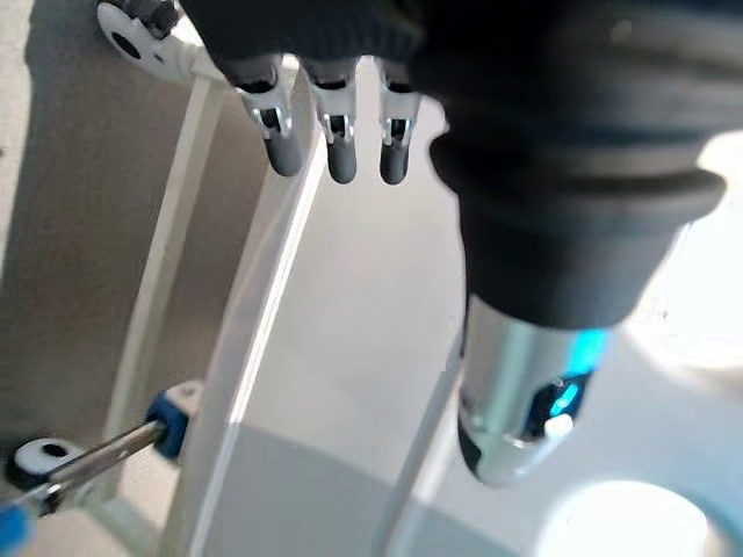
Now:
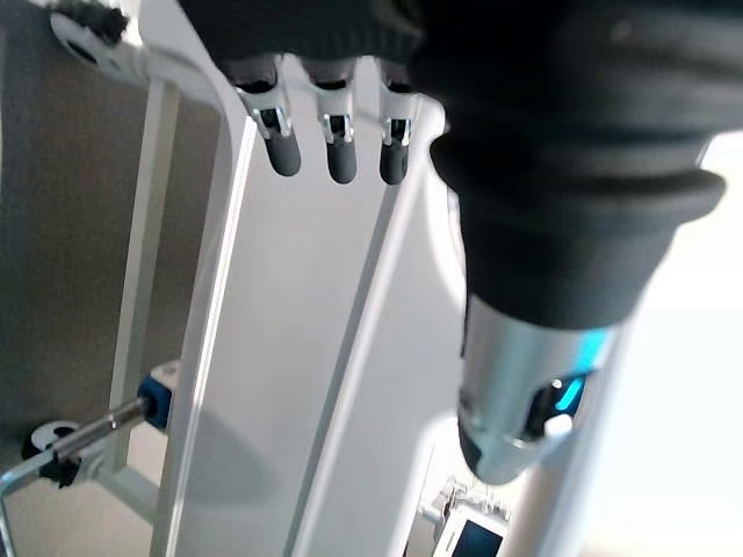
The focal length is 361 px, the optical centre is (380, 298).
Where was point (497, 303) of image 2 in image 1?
on the gripper
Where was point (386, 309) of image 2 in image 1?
hidden
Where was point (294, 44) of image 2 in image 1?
on the gripper
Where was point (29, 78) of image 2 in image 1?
[65, 66]
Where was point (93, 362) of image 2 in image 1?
[92, 375]
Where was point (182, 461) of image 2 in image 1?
[210, 498]
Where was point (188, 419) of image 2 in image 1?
[224, 446]
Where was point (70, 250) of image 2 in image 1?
[84, 251]
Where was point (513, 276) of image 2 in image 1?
on the gripper
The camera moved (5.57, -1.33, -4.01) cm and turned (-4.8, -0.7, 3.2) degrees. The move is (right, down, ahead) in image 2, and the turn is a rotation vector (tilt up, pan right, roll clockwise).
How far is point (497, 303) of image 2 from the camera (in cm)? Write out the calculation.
In image 1: it moves with the camera, so can't triangulate
Estimated depth: about 6.6 cm
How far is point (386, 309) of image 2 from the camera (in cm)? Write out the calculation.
In image 1: hidden, so can't triangulate
Estimated depth: about 19.8 cm
